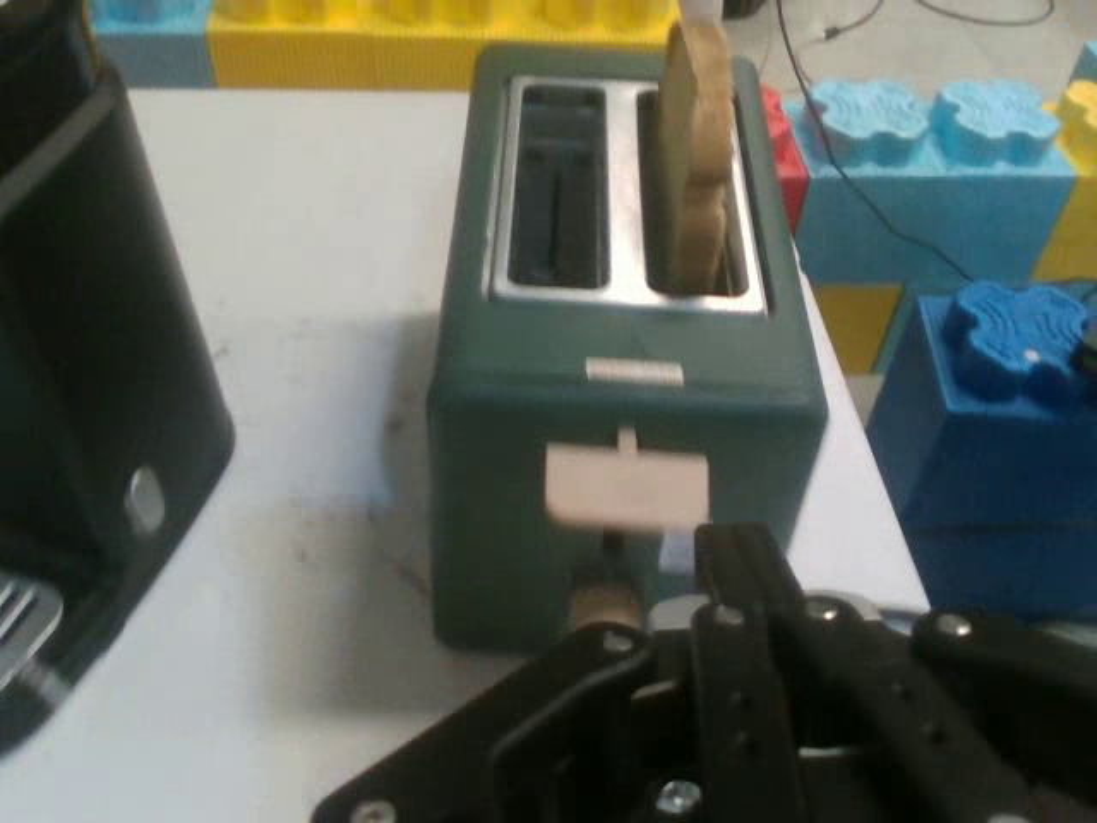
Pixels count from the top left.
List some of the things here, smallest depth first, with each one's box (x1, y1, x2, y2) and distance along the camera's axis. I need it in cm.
green toaster: [429, 46, 828, 652]; 31.9 cm
bread slice: [656, 22, 734, 295]; 34.0 cm
black coffee machine: [0, 0, 233, 751]; 40.0 cm
blue toy block: [867, 283, 1097, 530]; 89.1 cm
blue toy block: [91, 0, 216, 87]; 106.7 cm
red toy block: [763, 86, 809, 233]; 111.2 cm
blue toy block: [785, 81, 1076, 285]; 112.4 cm
yellow toy block: [814, 285, 902, 374]; 126.8 cm

